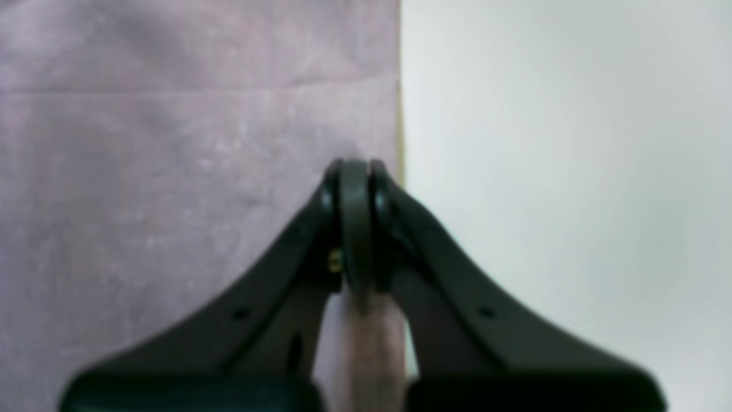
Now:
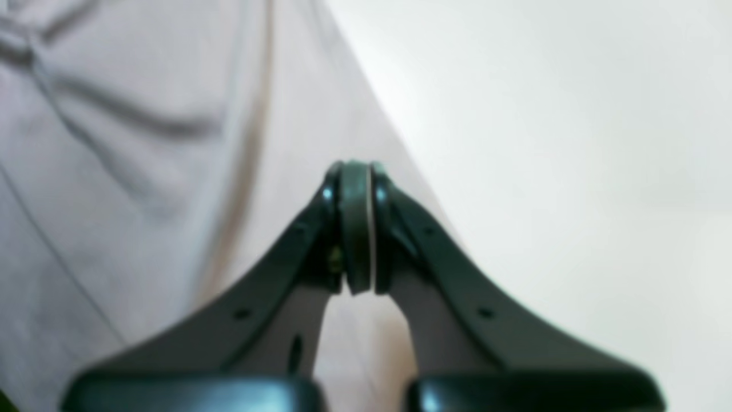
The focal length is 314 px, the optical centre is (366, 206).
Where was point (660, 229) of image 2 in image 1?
out of view
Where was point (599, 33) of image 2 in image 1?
out of view
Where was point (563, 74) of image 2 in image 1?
[722, 132]
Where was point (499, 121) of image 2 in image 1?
[601, 259]
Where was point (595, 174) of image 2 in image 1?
out of view
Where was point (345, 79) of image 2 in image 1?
hidden
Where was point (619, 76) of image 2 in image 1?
out of view
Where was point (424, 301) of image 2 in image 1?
on the gripper
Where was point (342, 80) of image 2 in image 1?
hidden
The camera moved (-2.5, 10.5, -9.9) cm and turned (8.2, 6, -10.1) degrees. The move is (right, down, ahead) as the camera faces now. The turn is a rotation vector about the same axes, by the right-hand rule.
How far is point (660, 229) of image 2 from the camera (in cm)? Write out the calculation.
Match in image 1: out of view, so can't triangulate
Depth by eye ≈ 20.0 cm
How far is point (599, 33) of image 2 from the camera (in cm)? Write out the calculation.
Match in image 1: out of view, so can't triangulate
Depth by eye ≈ 22.8 cm
